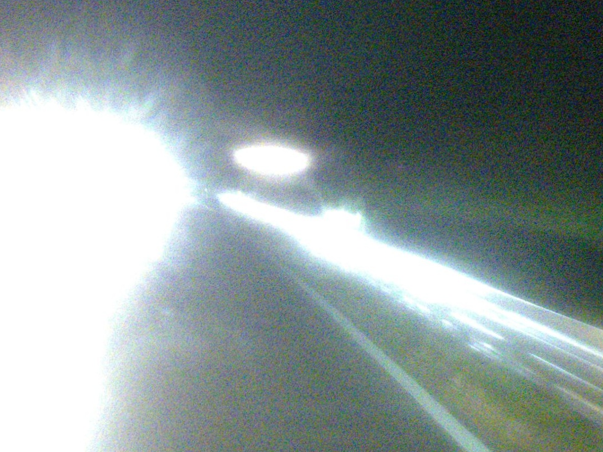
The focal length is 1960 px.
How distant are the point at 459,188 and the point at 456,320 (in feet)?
82.8

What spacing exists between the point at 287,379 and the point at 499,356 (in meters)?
1.64

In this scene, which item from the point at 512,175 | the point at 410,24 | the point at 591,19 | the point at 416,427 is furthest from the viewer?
the point at 410,24

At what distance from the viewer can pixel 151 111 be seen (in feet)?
257

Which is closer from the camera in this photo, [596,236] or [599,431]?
[599,431]

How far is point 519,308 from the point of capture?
22.5 m

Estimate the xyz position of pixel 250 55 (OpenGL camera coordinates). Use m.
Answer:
(-2.07, 6.82, -78.56)

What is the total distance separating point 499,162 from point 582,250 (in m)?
15.2

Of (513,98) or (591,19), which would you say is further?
(513,98)

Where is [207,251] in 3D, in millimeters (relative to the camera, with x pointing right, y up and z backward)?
(-3777, -1006, -78721)

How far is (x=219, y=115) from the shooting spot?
78.6 m

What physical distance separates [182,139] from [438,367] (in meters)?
63.4

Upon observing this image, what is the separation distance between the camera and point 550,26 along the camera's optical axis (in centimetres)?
3705

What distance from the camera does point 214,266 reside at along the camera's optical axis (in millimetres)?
78755

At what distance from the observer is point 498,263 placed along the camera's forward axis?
26984mm

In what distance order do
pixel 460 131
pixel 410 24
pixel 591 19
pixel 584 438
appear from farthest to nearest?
1. pixel 410 24
2. pixel 460 131
3. pixel 591 19
4. pixel 584 438

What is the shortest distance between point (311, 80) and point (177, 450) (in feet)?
223

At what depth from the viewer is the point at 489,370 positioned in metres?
14.3

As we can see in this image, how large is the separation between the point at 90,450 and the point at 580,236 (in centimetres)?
1518

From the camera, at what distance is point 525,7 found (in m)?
39.3

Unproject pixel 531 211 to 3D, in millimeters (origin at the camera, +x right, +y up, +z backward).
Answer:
(3731, 226, -31892)

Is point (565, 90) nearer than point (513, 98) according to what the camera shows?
Yes

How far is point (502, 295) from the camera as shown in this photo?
23610 mm
